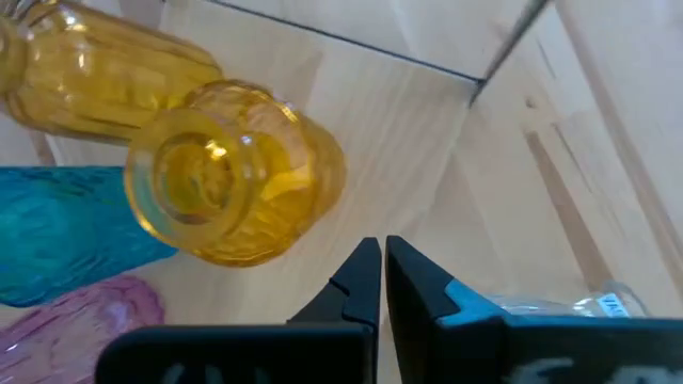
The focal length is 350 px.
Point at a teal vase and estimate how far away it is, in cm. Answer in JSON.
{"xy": [75, 239], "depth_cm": 15.1}
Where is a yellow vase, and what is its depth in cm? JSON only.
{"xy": [236, 169], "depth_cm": 11.0}
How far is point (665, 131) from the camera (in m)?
0.201
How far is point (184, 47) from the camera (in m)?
0.180
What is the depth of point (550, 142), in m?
0.215
